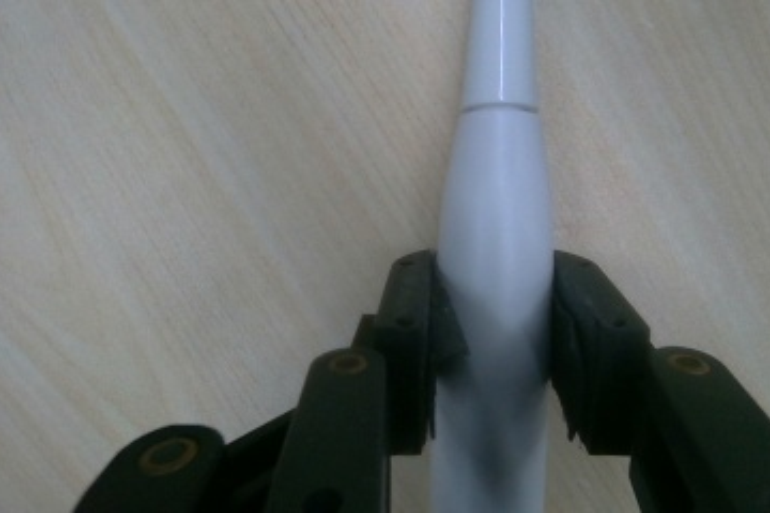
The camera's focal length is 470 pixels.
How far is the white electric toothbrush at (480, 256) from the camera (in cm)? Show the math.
Actual span ≈ 2.1 cm
Opposite edges: (439, 255), (552, 258)
Span in the image = √((552 − 439)² + (258 − 255)²) = 113 px
Distance = focal length × actual span ÷ span in the image = 470 × 2.1 ÷ 113 = 8.7 cm
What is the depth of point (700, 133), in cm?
10.9
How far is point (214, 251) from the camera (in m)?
0.113
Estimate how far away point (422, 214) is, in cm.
11.1
